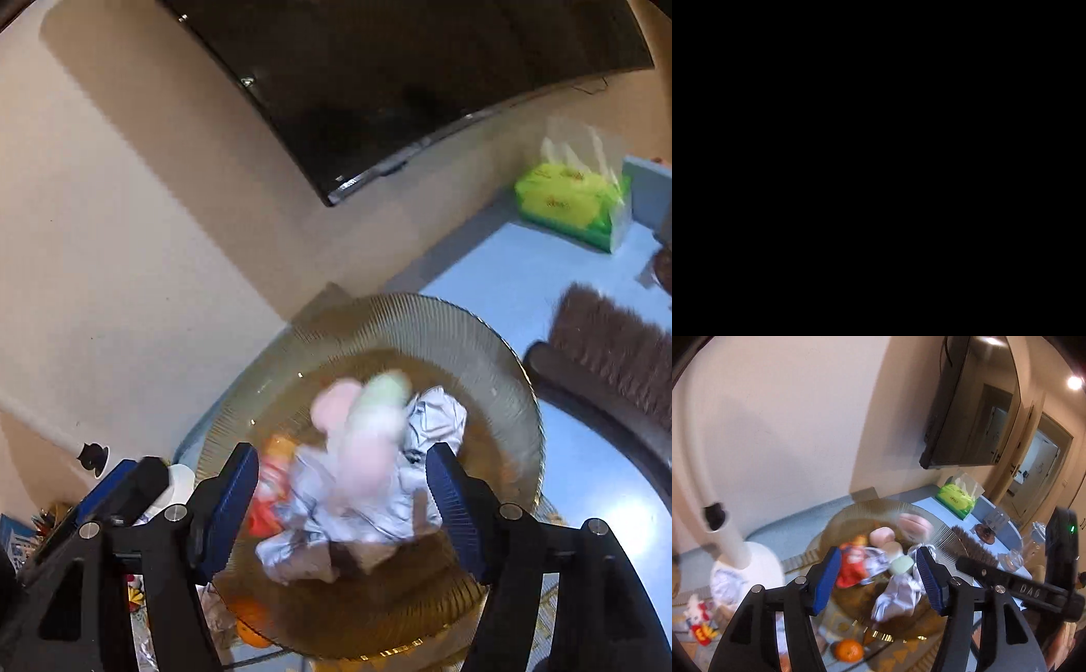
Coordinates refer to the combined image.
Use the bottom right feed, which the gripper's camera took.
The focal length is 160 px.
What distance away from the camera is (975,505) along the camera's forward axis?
1.618ft

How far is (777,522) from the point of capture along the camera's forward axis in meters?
0.262

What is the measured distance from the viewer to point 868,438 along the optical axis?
0.878 feet

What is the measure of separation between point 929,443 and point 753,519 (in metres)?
0.339

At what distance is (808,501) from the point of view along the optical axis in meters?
0.281

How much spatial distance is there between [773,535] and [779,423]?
20.7 cm

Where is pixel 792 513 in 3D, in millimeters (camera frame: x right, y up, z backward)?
(-161, -8, -275)

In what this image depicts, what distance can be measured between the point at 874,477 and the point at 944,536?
0.196 meters

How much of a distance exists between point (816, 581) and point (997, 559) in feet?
1.677

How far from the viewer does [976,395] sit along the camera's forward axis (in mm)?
212

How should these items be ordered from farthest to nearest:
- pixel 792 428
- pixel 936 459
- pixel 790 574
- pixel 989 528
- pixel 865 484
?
1. pixel 989 528
2. pixel 865 484
3. pixel 936 459
4. pixel 790 574
5. pixel 792 428

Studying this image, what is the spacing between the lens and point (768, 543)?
250 mm

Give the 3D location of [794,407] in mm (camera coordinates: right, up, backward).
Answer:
(-108, 134, -157)

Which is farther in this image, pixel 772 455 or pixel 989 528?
pixel 989 528

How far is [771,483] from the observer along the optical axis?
208mm

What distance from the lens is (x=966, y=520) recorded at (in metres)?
0.478

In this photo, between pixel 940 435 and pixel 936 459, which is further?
pixel 936 459

